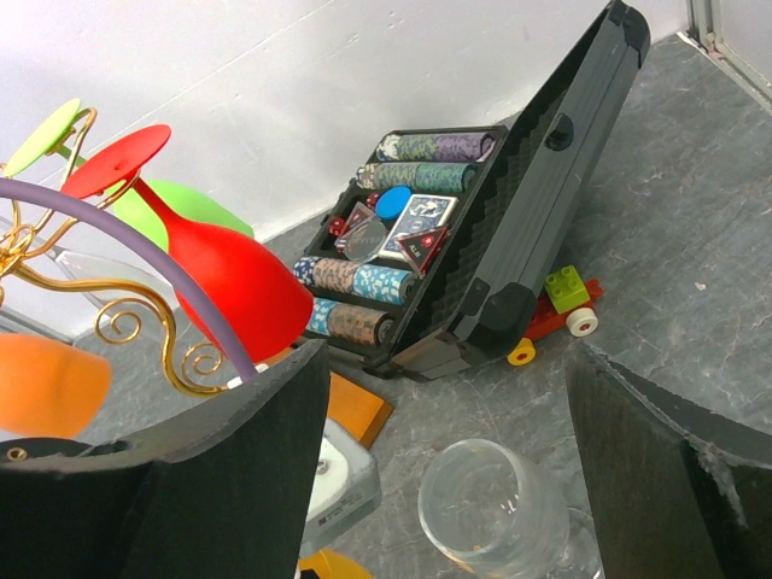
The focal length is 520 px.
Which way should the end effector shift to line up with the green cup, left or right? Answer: left
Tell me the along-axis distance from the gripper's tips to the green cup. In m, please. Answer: 0.252
